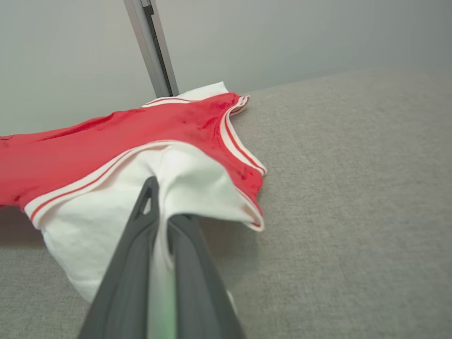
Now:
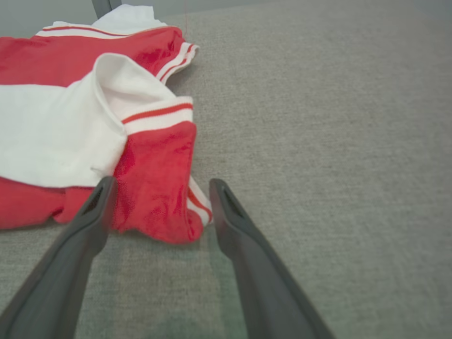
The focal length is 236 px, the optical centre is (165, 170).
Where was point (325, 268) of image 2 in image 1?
[418, 309]
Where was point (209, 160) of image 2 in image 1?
[296, 220]
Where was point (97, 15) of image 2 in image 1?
[157, 96]
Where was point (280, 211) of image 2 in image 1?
[368, 262]
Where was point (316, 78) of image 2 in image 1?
[376, 146]
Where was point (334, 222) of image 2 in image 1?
[419, 270]
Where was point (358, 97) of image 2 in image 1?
[419, 160]
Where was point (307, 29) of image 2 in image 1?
[358, 102]
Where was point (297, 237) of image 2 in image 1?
[388, 284]
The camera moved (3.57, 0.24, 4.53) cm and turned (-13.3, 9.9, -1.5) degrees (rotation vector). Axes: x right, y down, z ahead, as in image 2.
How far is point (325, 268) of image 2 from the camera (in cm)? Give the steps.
In image 1: (418, 309)
Lens distortion: too large to triangulate
Depth ≈ 9.8 cm
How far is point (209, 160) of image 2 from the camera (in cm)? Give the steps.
In image 1: (296, 220)
Lens distortion: small
Without the rotation = (296, 220) rotated by (13.3, -9.9, 1.5) degrees = (244, 165)
Shift in x = 244 - 209 = 35 px
Pixels from centre = 244 - 165 = 79 px
Depth = (focal length × move right - pixels from centre × move ahead) / shift = (236 × 3.57 - 79 × 4.53) / 35 = (842.52 - 357.87) / 35 = 484.65 / 35 = 13.8 cm
